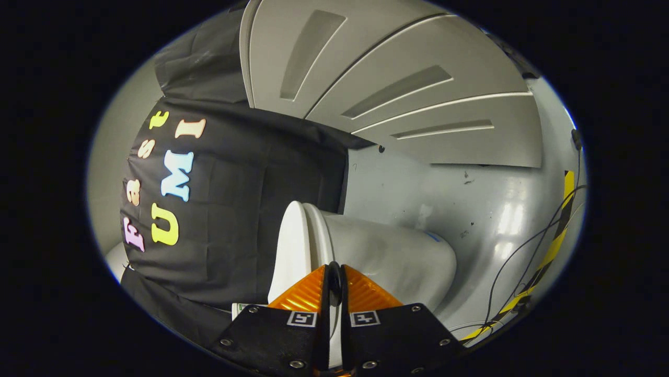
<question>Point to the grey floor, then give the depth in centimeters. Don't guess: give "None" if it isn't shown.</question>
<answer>(470, 209), 39.6 centimetres</answer>
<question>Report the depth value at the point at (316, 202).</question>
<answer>I'd say 112.0 centimetres.</answer>
